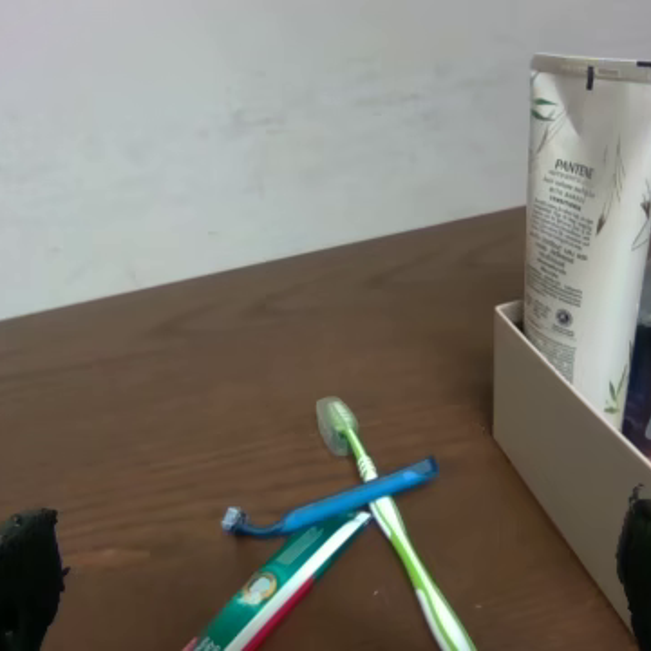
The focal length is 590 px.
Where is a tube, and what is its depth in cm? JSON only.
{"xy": [603, 98], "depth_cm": 22.4}
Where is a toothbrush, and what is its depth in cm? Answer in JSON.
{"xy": [333, 415], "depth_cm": 37.0}
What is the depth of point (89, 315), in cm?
58.1
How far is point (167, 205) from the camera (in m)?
0.582
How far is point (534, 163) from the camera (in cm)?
26.3
